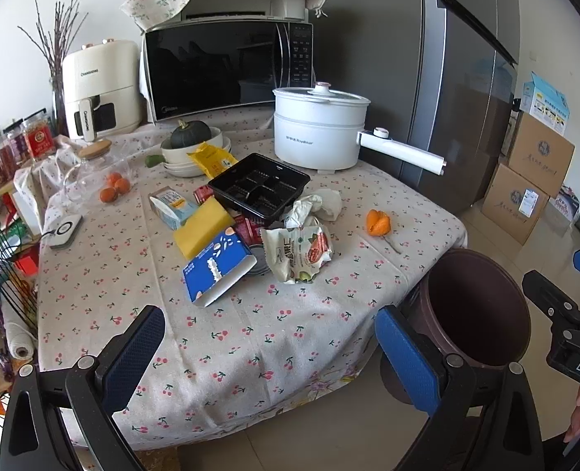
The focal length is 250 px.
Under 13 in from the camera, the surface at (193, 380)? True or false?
True.
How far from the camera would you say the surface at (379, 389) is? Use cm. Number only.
48.5
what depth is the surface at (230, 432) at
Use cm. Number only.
30.3
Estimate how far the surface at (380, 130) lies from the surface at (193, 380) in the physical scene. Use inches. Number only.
22.5
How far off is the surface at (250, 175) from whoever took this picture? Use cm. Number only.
41.8
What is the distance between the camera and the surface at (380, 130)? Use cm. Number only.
50.9
